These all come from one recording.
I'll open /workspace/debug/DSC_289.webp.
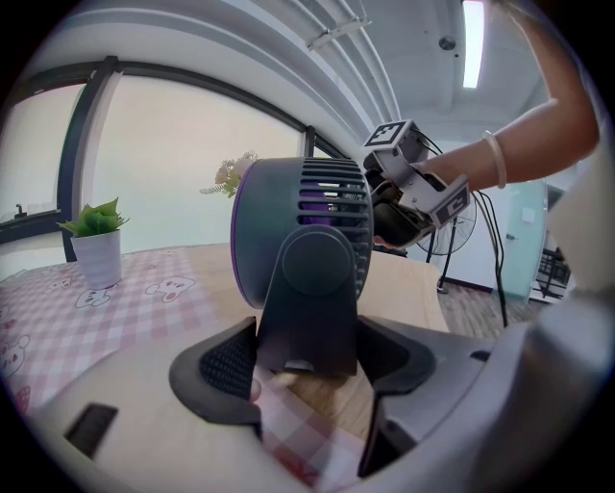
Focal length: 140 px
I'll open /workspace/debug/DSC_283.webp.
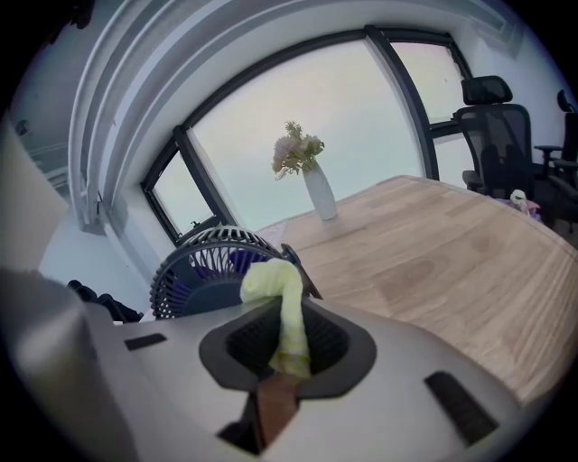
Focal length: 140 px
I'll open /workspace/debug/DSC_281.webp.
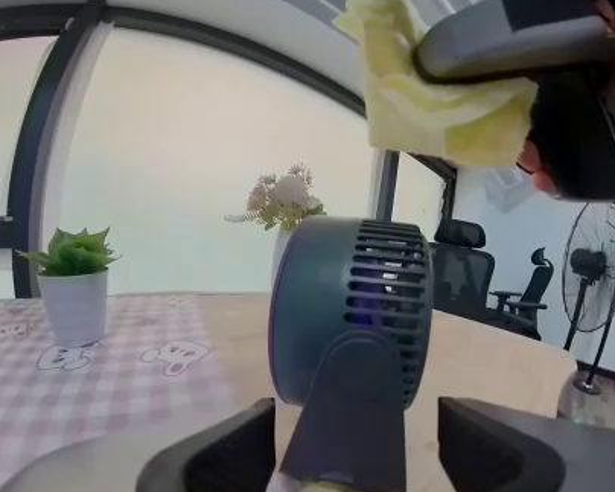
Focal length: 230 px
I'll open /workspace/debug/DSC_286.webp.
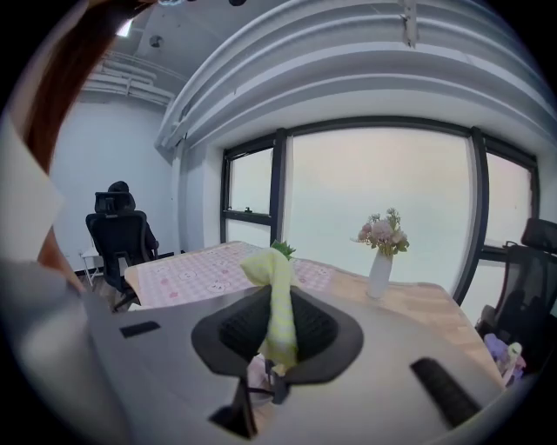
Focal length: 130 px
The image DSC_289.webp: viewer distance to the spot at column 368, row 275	13.4 inches
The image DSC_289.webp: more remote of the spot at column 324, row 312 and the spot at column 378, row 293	the spot at column 378, row 293
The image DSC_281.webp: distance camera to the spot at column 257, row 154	42.5 inches
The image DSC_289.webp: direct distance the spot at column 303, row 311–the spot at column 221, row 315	5.2 inches
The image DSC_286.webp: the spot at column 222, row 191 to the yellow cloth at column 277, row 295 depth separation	61.9 inches
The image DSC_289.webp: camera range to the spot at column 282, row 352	3.7 inches
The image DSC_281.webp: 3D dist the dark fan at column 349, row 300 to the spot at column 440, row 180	85.8 inches
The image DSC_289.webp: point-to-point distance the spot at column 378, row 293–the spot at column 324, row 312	8.2 inches
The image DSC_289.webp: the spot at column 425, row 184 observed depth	4.8 inches
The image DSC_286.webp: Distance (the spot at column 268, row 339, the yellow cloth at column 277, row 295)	1.5 inches
